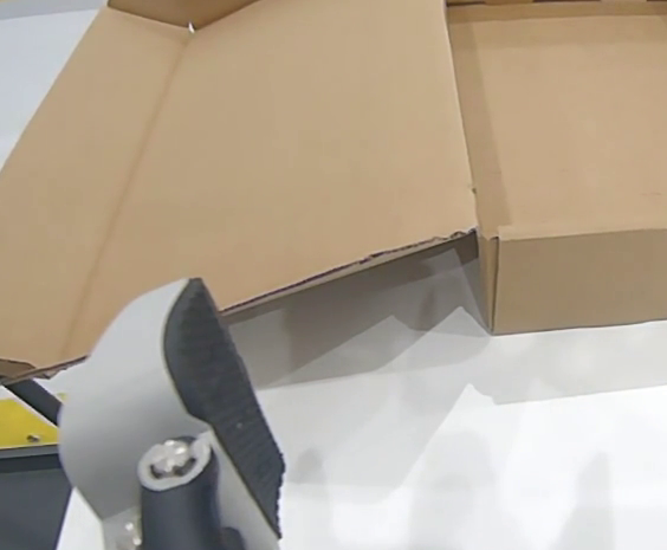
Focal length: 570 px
point column 646, row 263 distance from lens - 216 mm.
further back: point column 383, row 228 or point column 300, row 111 - Point column 300, row 111.
point column 464, row 94 depth from viewpoint - 384 mm.
point column 79, row 296 depth from viewpoint - 324 mm.
point column 379, row 186 z-depth - 262 mm.
point column 590, row 412 depth from viewpoint - 227 mm.
